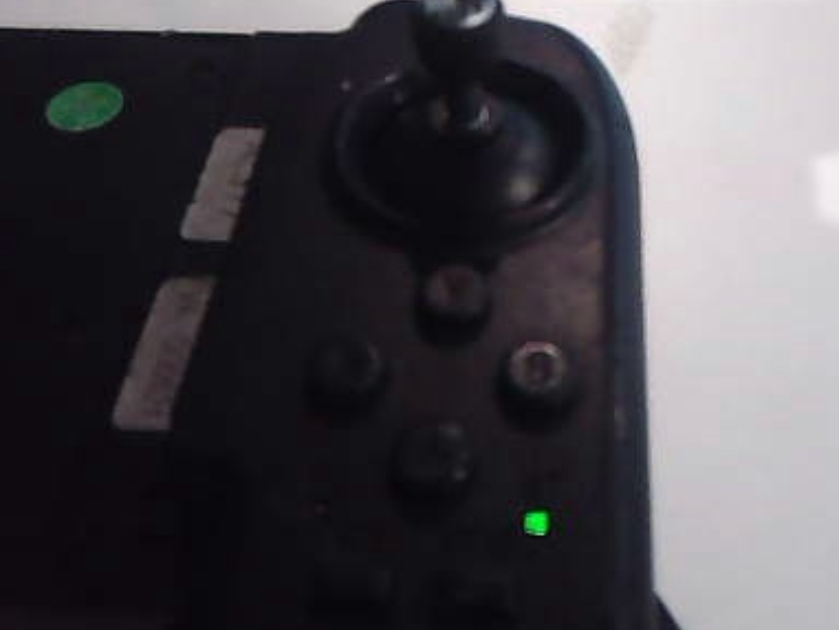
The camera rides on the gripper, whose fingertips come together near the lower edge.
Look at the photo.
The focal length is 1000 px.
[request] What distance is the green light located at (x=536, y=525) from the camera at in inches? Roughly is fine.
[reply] approx. 3 inches
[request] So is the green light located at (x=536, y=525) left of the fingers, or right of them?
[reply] right
